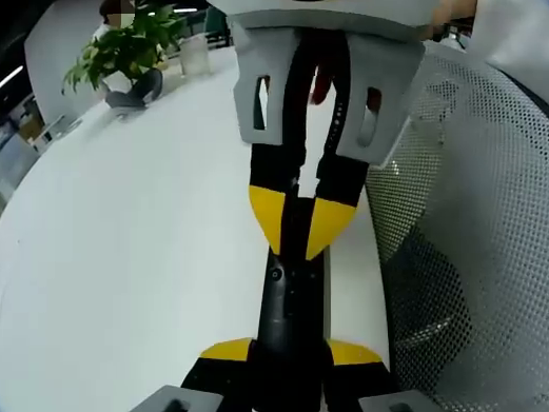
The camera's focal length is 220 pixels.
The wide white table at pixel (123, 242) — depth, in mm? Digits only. 185
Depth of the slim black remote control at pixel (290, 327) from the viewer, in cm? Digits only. 12.3
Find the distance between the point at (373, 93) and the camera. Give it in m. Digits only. 0.086
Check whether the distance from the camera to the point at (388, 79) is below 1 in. No.
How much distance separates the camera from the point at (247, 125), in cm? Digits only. 11.2
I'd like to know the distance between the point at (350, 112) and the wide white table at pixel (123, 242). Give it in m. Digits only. 0.221
